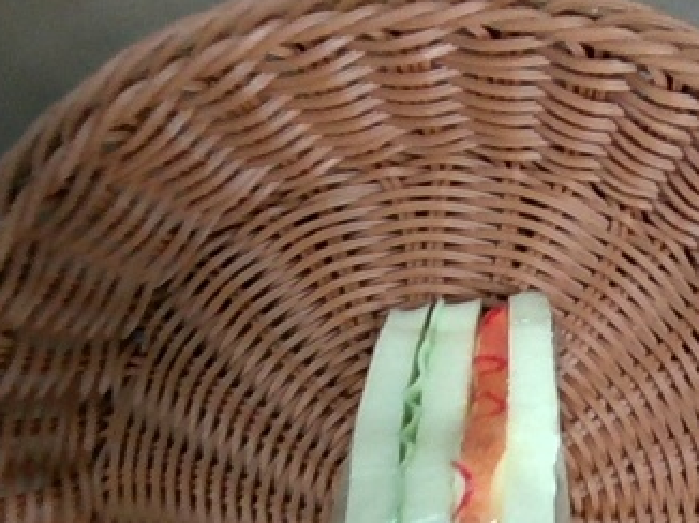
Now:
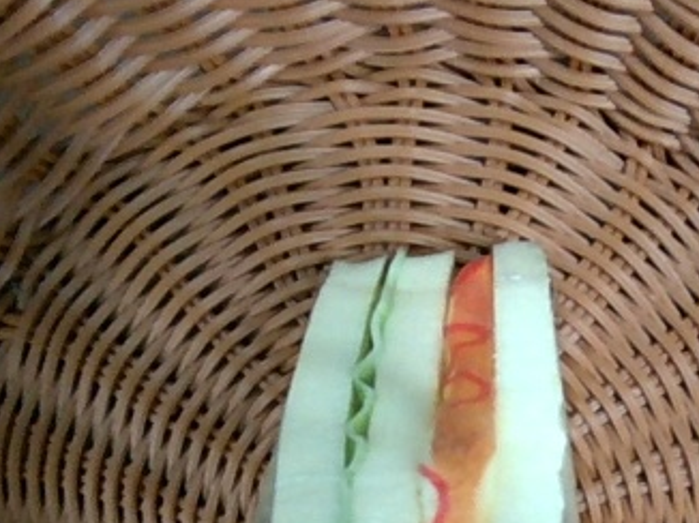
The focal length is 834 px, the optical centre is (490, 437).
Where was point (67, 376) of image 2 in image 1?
[181, 403]
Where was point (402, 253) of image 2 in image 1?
[441, 303]
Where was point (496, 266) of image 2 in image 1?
[511, 312]
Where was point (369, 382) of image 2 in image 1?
[417, 402]
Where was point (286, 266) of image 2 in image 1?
[349, 313]
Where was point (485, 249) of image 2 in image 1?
[503, 297]
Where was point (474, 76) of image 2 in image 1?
[491, 159]
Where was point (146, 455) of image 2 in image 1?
[244, 463]
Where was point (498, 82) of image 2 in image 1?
[509, 164]
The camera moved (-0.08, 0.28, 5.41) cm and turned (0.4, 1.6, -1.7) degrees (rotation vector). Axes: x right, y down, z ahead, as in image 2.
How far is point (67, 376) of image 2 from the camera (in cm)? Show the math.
Match in image 1: (181, 403)
Lens distortion: small
Corrected for the turn = (181, 403) rotated by (-0.4, -1.6, 1.7) degrees = (155, 399)
Shift in x = 155 - 67 = 88 px
Pixels from centre = 155 - 490 = -335 px
Depth = (focal length * move right - pixels from centre * move ahead) / shift = (834 * (-0.08) - (-335) * 5.41) / 88 = (-66.72 - (-1812.35)) / 88 = 1745.63 / 88 = 19.8 cm
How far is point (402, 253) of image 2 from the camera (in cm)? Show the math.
Match in image 1: (441, 303)
Lens distortion: small
Corrected for the turn = (441, 303) rotated by (-0.4, -1.6, 1.7) degrees = (422, 307)
Shift in y = 307 - 253 = 54 px
Pixels from centre = 307 - 437 = -130 px
Depth = (focal length * move down - pixels from centre * move ahead) / shift = (834 * 0.28 - (-130) * 5.41) / 54 = (233.52 - (-703.3)) / 54 = 936.82 / 54 = 17.3 cm
